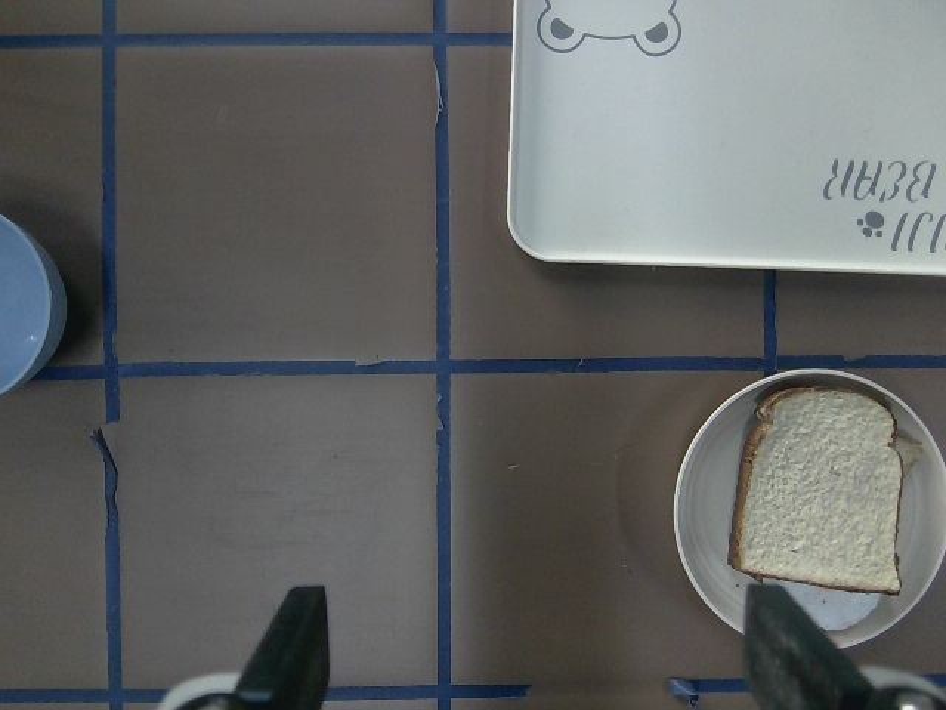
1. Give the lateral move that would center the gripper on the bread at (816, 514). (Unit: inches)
Right: 8.7 inches
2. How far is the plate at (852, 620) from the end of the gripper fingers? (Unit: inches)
Roughly 17.1 inches
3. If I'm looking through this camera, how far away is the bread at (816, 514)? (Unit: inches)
Roughly 18.5 inches
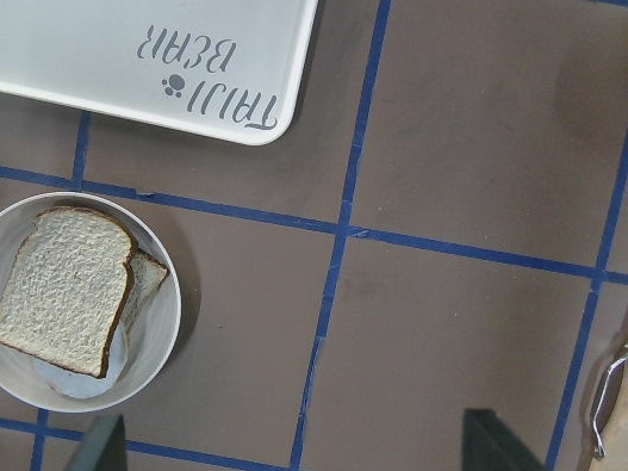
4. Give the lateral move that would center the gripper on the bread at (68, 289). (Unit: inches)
Left: 6.7 inches
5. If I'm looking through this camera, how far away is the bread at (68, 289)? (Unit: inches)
Roughly 18.9 inches
